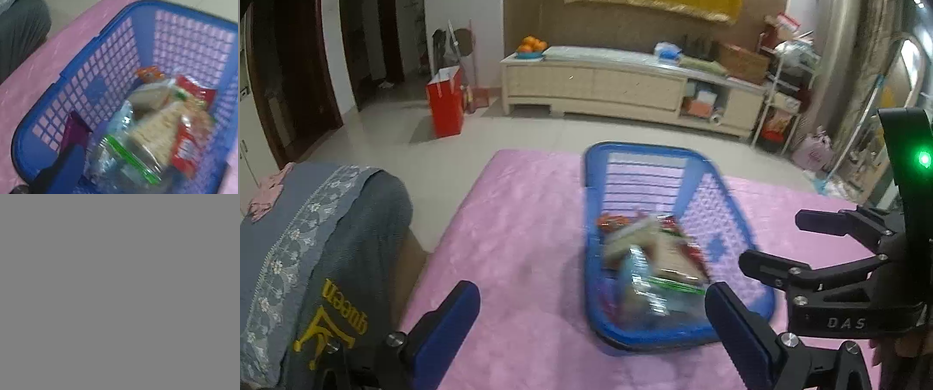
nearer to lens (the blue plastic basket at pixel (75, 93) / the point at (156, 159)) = point at (156, 159)
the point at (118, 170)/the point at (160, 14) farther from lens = point at (160, 14)
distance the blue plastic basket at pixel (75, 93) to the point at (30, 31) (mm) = 522
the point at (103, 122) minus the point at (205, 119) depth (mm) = 39
